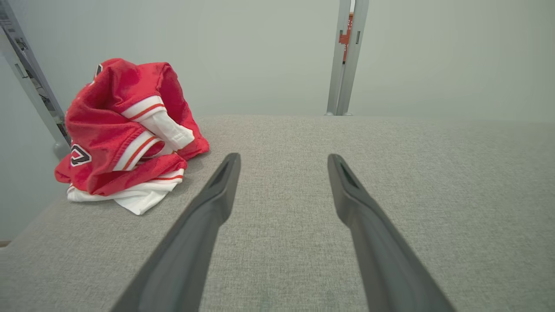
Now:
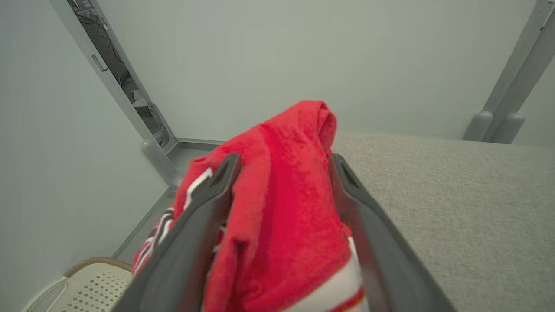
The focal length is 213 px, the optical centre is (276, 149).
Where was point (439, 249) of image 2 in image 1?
[239, 146]
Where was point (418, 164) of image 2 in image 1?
[248, 121]
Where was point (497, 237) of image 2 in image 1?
[268, 139]
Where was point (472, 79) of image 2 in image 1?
[311, 90]
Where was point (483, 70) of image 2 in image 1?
[315, 84]
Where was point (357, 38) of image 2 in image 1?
[235, 63]
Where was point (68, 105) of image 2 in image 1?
out of view
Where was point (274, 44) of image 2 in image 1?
[177, 65]
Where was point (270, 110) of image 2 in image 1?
hidden
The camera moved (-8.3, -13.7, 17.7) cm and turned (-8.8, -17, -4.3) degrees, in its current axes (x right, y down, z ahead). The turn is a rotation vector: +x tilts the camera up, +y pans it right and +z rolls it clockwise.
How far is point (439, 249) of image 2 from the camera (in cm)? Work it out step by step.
Match in image 1: (239, 146)
Lens distortion: too large to triangulate
Estimated depth ≈ 16.0 cm
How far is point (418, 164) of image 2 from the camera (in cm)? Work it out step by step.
Match in image 1: (248, 121)
Lens distortion: small
With the camera's turn undone = (248, 121) rotated by (8.8, 17, 4.3) degrees = (315, 87)
Disparity in x = 315 − 418 = -103 px
Pixels from centre = 315 − 276 = 39 px
Depth = (focal length × move right − pixels from centre × move ahead) ÷ disparity = (213 × (-8.3) − 39 × 17.7) ÷ (-103) = (-1767.9 − 690.3) ÷ (-103) = -2458.2 ÷ (-103) = 23.9 cm
